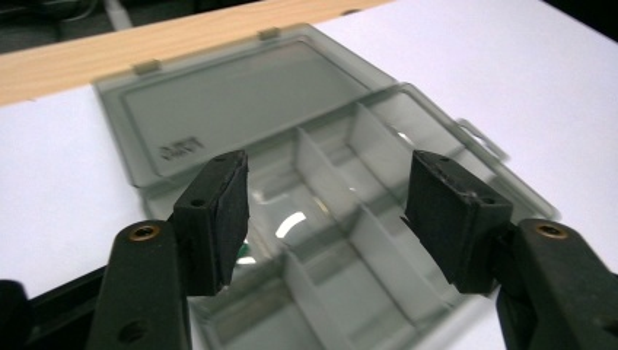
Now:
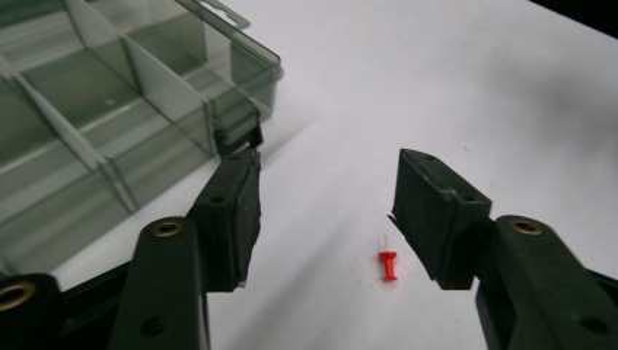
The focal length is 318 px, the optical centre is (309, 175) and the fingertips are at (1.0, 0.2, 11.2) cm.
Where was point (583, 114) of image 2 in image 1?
out of view
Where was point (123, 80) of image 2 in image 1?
[385, 188]
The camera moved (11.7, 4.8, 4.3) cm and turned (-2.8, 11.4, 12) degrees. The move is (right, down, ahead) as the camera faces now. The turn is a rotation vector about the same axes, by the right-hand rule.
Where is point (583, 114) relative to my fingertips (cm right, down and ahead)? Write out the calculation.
In image 1: out of view, so can't triangulate
Depth ~ 25.9 cm
Right of the camera ~ 22.7 cm
Down from the camera ~ -5.0 cm
From the fingertips = (right, down, depth) - fingertips = (22.7, -5.0, 25.9) - (1.0, 0.2, 11.2) = (21.7, -5.2, 14.7) cm
If I closed now, would that point be between the fingertips? no
